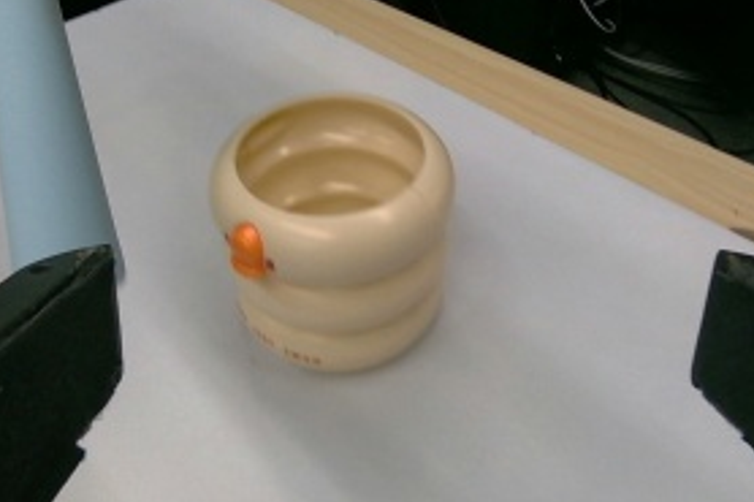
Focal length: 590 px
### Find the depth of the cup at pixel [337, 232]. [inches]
It's about 8.5 inches away.

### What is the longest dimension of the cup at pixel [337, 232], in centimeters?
That's around 12.5 centimeters.

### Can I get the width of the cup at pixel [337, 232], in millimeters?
Probably around 87 millimeters.

